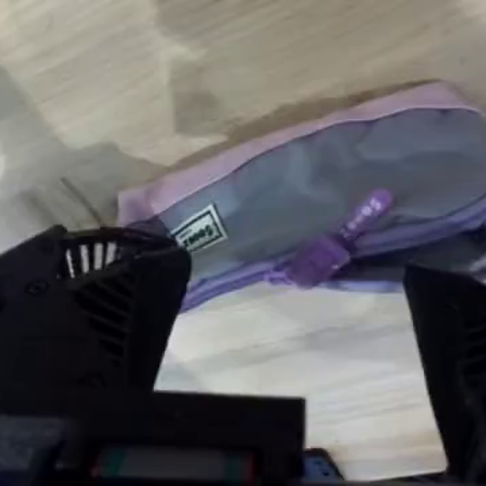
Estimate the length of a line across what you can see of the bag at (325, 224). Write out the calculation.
Real span: about 8.5 cm
Endpoints: (293, 127), (347, 289)
Span in the image = sqrt((347 - 293)^2 + (289 - 127)^2) = 171 px
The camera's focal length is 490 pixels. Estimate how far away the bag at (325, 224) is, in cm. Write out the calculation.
Depth = focal length * real span / span in the image = 490 * 8.5 / 171 = 24.4 cm
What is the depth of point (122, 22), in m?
0.253
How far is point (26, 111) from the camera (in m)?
0.285
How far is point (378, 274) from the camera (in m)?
0.228
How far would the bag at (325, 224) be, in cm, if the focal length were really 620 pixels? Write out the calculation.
Depth = focal length * real span / span in the image = 620 * 8.5 / 171 = 30.8 cm
